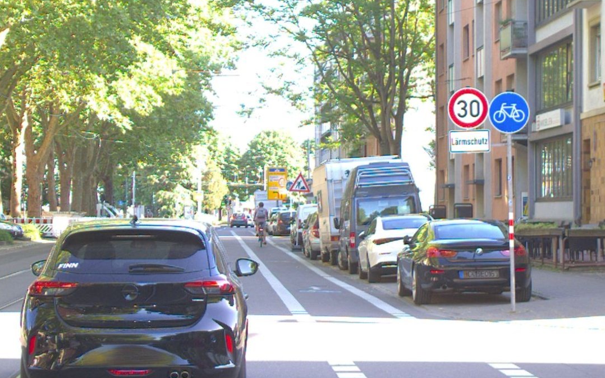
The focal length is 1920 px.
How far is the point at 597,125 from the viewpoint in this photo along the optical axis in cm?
5543

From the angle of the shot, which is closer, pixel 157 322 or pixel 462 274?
pixel 157 322

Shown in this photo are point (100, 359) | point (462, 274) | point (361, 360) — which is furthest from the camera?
point (462, 274)

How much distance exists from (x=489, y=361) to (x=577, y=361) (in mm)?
925

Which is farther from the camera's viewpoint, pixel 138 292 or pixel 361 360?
pixel 361 360

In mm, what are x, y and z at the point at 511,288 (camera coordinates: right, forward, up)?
(3343, 30827, -1588)

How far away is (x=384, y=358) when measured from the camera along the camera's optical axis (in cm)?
1994

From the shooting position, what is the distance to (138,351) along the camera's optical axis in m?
13.5

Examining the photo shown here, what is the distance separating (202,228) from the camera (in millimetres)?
14453

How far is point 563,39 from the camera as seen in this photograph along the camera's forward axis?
198 feet

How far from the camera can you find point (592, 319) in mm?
26884

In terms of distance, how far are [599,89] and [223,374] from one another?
43052 millimetres

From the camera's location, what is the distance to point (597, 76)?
55.5 metres

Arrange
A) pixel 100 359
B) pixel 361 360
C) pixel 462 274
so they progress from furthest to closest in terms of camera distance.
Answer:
pixel 462 274, pixel 361 360, pixel 100 359

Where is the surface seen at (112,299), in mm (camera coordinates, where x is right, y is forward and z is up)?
(-1356, 13665, -781)

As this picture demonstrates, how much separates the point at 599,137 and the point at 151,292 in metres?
43.0

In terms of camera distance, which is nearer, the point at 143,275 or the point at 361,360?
the point at 143,275

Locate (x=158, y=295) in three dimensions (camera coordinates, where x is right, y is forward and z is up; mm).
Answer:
(-1018, 13559, -750)

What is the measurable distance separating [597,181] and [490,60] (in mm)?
23186

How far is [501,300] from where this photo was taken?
3242cm

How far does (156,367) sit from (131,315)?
410 mm

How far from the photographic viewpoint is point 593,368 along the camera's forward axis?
62.0 ft

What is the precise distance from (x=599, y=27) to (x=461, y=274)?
26574 millimetres
